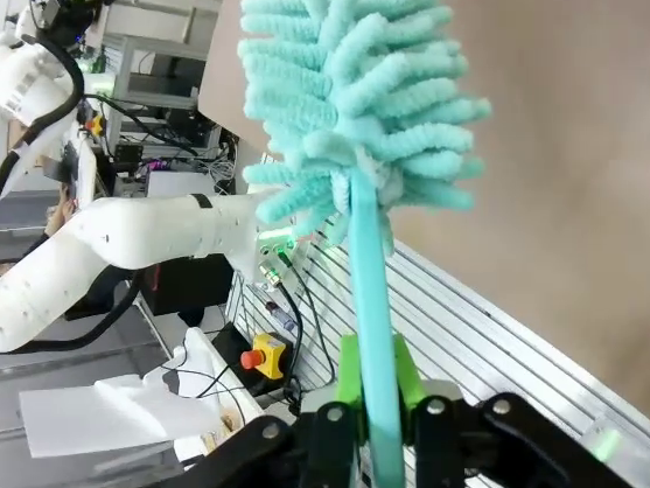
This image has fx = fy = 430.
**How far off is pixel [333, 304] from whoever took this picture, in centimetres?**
That's 77.1cm.

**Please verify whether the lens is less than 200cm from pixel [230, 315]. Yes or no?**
Yes

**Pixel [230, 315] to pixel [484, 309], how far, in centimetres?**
About 67.5cm, straight-line.

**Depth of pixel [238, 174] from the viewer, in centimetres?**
It's about 224.0cm away.

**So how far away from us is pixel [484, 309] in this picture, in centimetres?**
The camera is 54.9cm from pixel [484, 309].

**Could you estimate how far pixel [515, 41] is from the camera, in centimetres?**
The camera is 35.4cm from pixel [515, 41].

